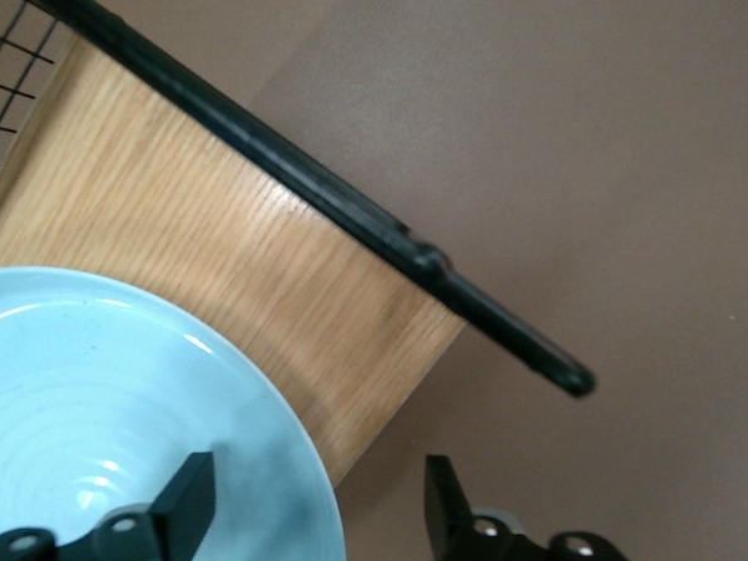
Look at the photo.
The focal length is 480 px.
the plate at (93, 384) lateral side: left
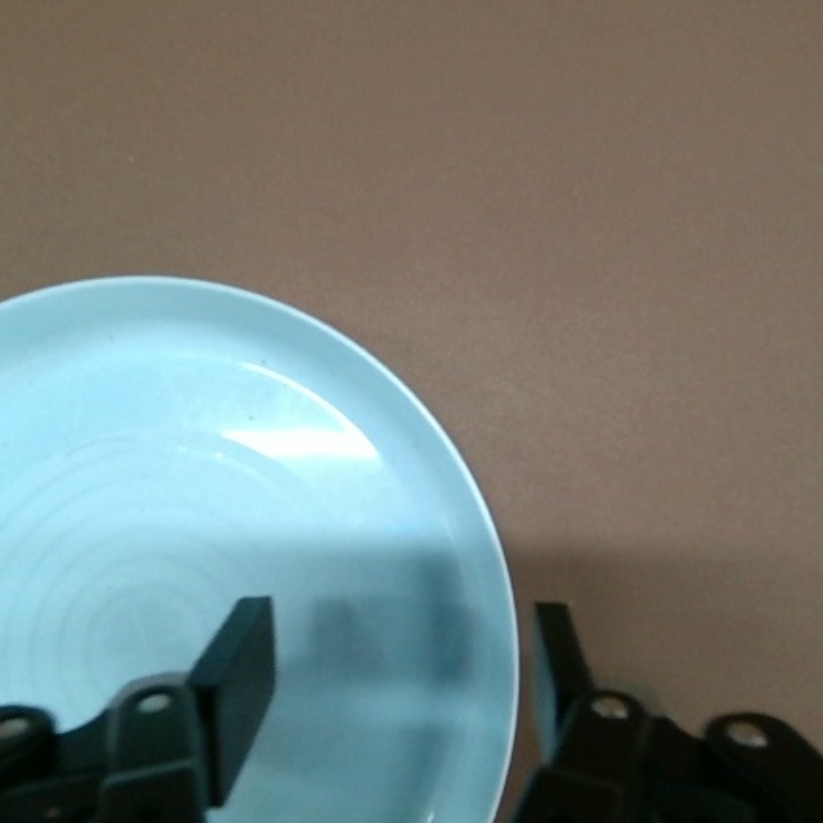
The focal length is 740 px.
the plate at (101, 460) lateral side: left
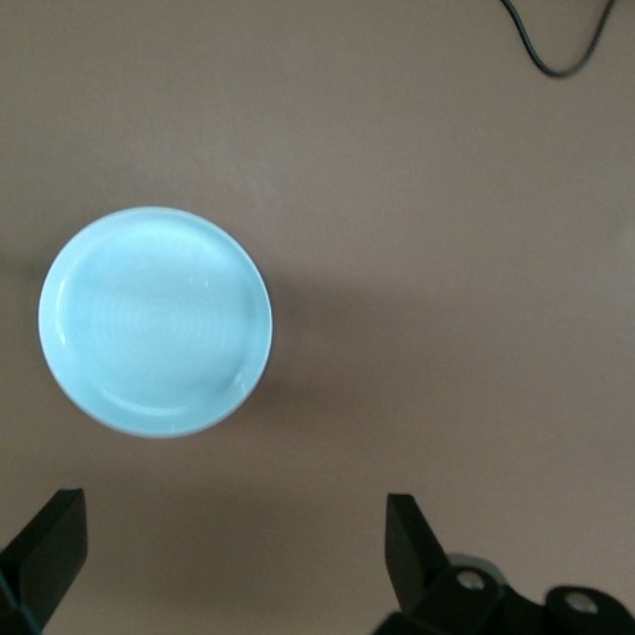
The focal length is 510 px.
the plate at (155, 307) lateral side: left
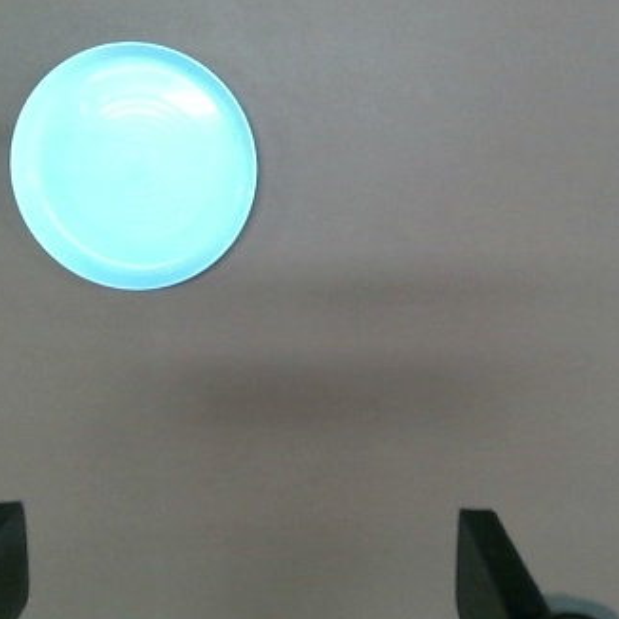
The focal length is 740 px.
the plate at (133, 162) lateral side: left
